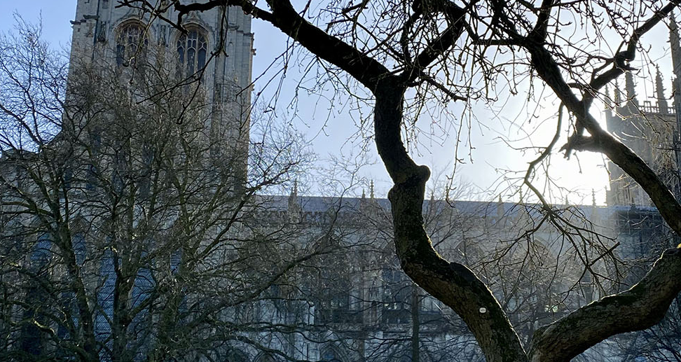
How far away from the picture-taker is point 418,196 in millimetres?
5344

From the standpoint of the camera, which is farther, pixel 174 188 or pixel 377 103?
pixel 174 188

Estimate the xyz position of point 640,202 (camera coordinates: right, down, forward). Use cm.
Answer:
(1761, 125, 4636)

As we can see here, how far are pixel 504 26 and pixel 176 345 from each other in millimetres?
12105

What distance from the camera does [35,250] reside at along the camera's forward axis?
1839 centimetres

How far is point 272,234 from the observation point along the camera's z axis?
727 inches

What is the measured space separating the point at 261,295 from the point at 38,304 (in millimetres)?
4586

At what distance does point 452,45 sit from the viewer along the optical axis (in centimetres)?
529

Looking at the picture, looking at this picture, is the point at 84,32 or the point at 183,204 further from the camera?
the point at 84,32

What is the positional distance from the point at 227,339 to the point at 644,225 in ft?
32.4

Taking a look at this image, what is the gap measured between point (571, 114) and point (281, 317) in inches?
629

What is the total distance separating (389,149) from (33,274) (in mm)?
13225

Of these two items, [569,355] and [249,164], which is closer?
[569,355]

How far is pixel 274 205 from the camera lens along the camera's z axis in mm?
23816

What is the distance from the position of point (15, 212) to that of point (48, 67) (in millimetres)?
3251

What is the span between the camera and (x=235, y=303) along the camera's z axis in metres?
17.6

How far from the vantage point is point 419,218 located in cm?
531

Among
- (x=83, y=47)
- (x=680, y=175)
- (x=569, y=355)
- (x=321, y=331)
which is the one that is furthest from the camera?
(x=83, y=47)

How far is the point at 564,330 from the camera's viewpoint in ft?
15.7

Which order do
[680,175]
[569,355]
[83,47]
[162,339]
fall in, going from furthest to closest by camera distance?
[83,47] → [162,339] → [680,175] → [569,355]

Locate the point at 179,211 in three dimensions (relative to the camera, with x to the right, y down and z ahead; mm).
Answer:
(-3839, 757, 19740)

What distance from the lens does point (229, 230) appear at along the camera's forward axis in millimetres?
19302

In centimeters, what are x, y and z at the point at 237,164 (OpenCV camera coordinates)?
(-228, -34, 1834)
